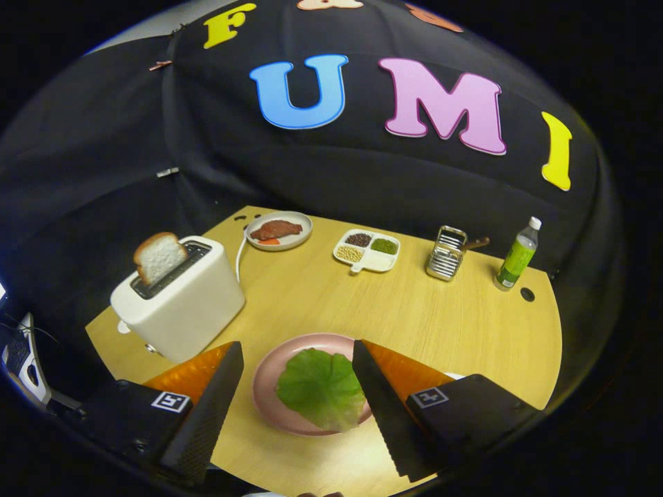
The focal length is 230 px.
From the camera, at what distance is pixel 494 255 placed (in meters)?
0.630

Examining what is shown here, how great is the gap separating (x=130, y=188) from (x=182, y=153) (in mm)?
288

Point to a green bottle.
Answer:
(517,256)

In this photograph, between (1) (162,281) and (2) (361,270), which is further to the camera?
(2) (361,270)

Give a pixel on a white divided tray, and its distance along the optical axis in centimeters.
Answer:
(371, 259), 54.5 centimeters

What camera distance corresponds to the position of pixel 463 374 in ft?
0.945

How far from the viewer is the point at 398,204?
0.668 meters

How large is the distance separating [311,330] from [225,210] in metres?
0.786

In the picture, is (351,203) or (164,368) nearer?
(164,368)

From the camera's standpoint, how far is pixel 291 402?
0.248 metres

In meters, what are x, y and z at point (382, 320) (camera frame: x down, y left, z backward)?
(0.157, -0.103, -0.410)

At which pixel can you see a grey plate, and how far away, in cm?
(300, 221), 71.5 cm

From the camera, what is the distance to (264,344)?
14.09 inches

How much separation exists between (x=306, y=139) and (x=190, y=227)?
74.4 cm

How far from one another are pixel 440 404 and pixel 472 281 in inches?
20.81

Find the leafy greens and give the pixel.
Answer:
(322, 388)

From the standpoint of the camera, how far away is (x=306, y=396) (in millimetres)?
254

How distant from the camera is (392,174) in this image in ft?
2.021

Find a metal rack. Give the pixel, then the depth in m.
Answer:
(447, 256), 0.493 m

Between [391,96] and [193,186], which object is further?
[193,186]

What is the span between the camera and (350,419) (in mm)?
222

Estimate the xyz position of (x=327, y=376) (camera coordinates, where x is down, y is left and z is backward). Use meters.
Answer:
(0.214, 0.000, -0.282)

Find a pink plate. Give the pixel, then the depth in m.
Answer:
[266, 386], 0.272 m
